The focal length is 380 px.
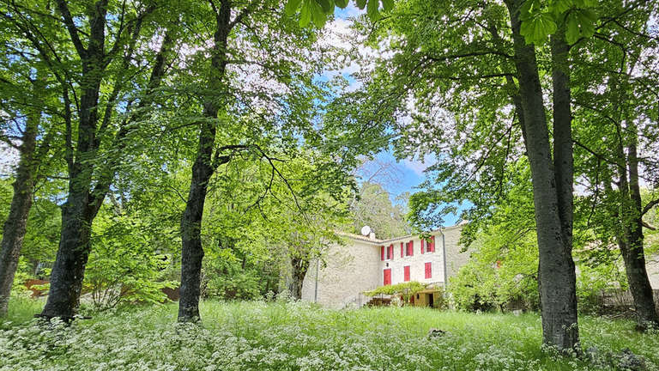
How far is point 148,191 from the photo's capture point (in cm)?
963

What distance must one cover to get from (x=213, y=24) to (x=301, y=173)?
499cm

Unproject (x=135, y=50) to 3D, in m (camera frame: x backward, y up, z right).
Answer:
(-11.31, 3.80, -5.31)

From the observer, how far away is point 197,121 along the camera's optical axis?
7.89 meters

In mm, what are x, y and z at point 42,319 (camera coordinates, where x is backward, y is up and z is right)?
(-8429, -2680, -5642)

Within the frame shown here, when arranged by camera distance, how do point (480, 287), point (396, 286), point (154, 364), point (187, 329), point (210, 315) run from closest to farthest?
point (154, 364) → point (187, 329) → point (210, 315) → point (480, 287) → point (396, 286)

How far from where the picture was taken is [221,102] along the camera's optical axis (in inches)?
330

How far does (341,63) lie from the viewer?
11054mm

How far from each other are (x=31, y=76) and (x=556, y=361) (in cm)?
1375

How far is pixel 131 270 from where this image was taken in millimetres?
14421

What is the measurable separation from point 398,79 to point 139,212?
7.41 metres

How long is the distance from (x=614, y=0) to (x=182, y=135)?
9.15 meters

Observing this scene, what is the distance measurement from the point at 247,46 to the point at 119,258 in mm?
7699

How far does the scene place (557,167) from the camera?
761 centimetres

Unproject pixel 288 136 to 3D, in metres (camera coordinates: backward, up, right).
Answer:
(-9.58, 1.22, -0.93)

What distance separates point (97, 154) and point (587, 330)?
1228cm

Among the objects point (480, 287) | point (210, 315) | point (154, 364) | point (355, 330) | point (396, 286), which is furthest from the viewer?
point (396, 286)

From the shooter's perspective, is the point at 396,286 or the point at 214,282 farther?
the point at 396,286

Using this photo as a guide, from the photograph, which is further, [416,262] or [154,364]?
[416,262]

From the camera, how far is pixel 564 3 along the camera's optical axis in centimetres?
204

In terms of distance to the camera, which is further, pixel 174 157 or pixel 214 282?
pixel 214 282

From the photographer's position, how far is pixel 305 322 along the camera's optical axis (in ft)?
32.1

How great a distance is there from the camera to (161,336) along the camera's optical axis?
273 inches
